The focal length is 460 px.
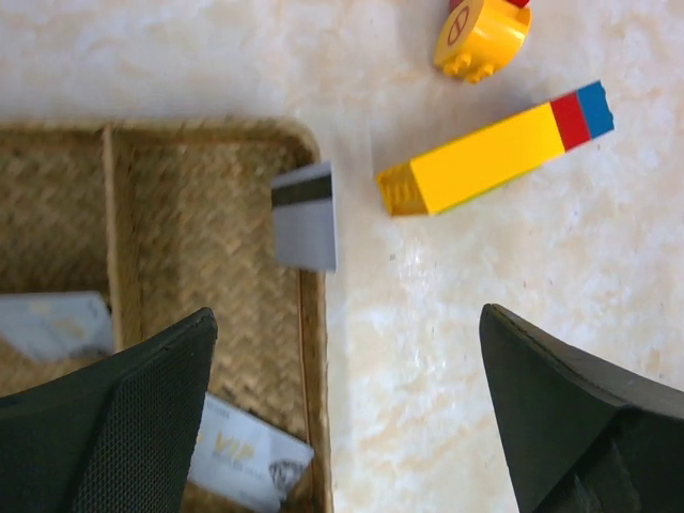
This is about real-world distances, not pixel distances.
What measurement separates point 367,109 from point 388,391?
0.196 m

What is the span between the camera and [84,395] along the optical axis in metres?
0.080

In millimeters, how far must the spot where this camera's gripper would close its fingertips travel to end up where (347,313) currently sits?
168

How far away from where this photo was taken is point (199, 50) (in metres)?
0.282

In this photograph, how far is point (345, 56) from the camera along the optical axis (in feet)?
0.995

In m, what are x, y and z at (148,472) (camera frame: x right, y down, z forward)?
(-0.041, 0.046, 0.098)

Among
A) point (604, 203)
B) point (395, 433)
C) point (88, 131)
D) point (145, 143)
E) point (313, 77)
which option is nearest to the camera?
point (88, 131)

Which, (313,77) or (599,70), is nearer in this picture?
(313,77)

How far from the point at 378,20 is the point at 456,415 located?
284 mm

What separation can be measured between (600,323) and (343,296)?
8.42 inches

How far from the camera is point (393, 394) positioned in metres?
0.328

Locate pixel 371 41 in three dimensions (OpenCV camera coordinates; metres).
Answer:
(0.020, -0.144, 0.306)

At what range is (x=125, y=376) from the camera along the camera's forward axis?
0.090 m

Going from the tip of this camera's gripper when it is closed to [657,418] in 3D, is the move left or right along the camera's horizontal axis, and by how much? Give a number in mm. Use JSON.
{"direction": "right", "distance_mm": 41}

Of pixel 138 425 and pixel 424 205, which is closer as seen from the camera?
pixel 138 425

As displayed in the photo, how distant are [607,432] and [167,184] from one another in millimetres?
266

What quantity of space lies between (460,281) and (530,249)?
0.063 m

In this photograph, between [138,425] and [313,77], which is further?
[313,77]

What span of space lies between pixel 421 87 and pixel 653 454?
291 millimetres

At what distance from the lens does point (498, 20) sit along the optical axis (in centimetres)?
26.0

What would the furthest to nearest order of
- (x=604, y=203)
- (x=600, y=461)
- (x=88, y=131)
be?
(x=604, y=203) > (x=88, y=131) > (x=600, y=461)

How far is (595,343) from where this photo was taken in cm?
36.5

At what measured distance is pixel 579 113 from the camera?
0.898 ft

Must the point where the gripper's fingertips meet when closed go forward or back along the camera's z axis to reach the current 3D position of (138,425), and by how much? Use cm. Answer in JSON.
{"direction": "back", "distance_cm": 5.5}

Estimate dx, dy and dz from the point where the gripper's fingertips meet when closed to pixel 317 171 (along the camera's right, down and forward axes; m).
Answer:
(-0.015, -0.062, 0.083)

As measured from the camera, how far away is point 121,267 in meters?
0.231

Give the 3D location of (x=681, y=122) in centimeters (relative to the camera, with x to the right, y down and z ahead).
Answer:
(27.9, -11.0, 37.0)
